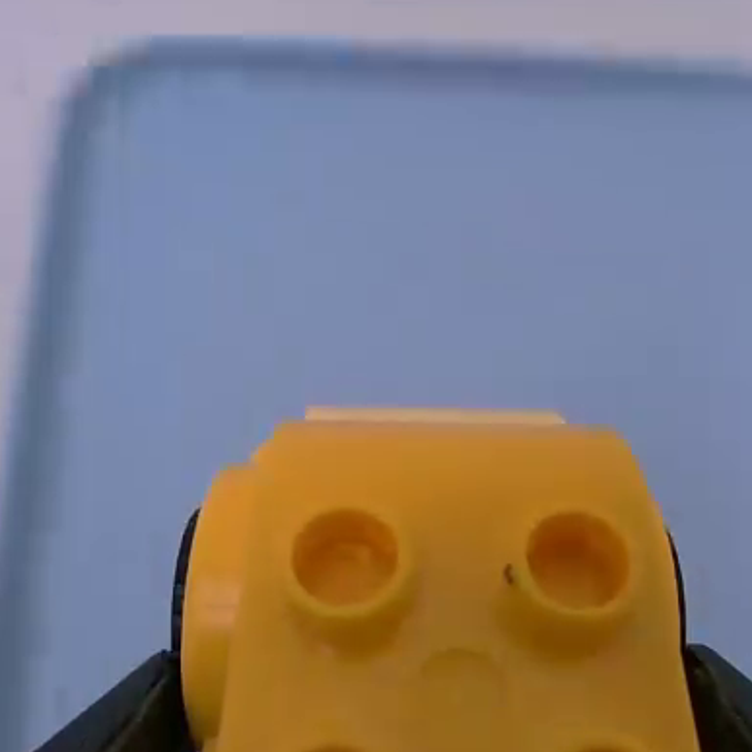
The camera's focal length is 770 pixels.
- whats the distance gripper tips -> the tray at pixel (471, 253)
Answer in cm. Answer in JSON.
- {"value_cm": 14.6}
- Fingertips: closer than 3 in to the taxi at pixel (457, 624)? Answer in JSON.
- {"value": true}
